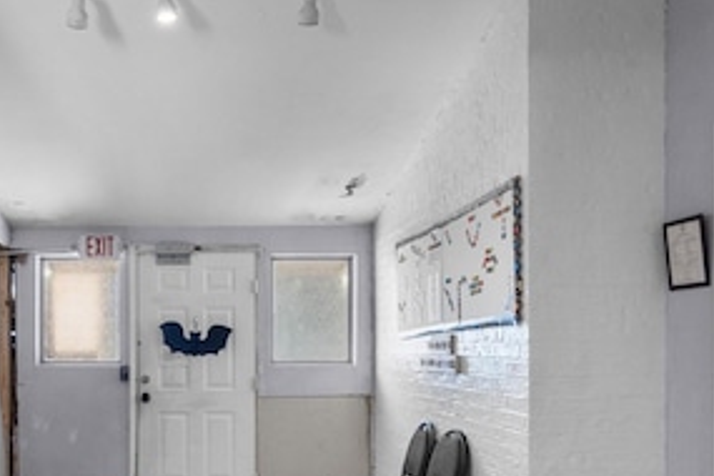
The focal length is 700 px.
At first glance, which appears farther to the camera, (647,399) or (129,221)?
(129,221)

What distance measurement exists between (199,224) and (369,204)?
4.01 feet

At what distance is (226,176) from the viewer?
175 inches

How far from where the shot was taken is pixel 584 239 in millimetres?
3040

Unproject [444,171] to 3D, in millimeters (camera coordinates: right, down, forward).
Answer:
(414, -322, 3979)

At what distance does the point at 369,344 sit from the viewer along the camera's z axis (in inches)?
210

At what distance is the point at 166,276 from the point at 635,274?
310 cm

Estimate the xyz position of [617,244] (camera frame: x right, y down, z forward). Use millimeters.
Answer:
(971, 53, 3067)

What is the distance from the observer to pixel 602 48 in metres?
3.16

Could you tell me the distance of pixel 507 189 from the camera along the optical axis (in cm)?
317

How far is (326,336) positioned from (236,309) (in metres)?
0.73

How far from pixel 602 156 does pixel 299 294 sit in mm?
2733

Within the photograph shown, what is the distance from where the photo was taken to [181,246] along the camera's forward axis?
500 cm

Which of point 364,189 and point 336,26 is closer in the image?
point 336,26

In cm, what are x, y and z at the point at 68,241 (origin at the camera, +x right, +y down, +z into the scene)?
(-212, 1, 491)

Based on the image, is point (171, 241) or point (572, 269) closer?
point (572, 269)

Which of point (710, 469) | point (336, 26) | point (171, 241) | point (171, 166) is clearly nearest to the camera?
point (710, 469)

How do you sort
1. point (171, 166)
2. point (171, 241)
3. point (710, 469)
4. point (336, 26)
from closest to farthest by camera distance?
point (710, 469)
point (336, 26)
point (171, 166)
point (171, 241)

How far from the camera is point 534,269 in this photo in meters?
2.99

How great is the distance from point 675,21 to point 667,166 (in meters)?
0.55

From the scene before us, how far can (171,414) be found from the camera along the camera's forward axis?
190 inches

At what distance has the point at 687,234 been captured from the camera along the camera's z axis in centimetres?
294

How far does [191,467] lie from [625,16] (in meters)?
3.67
